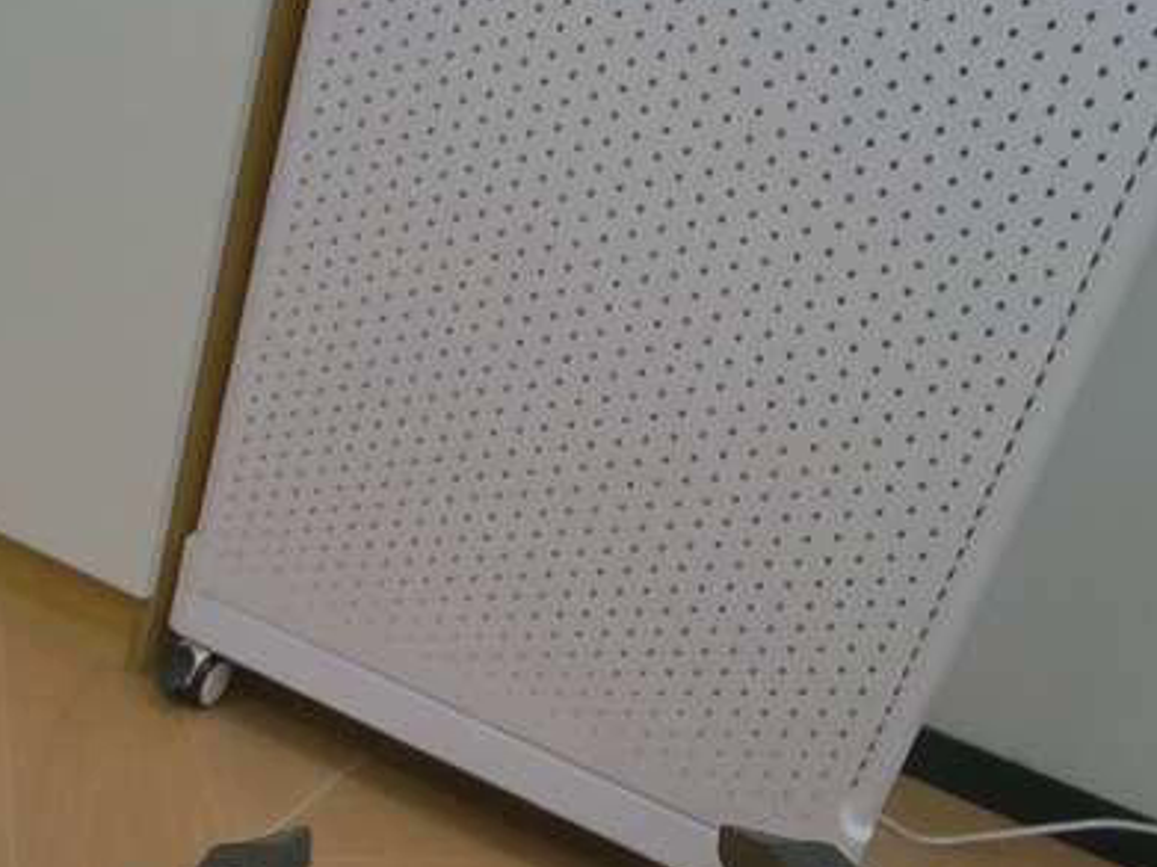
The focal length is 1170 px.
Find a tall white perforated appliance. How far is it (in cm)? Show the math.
Location: (714, 208)
Edge pixels: (302, 41), (1067, 401)
Apparent size = sqrt((1067 - 302)^2 + (401 - 41)^2) = 845 px
True size: about 53.6 cm
Distance = focal length * true size / apparent size = 1170 * 53.6 / 845 = 74.2 cm
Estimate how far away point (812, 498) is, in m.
0.724
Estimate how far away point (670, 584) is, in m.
0.772
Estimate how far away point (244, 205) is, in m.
0.826
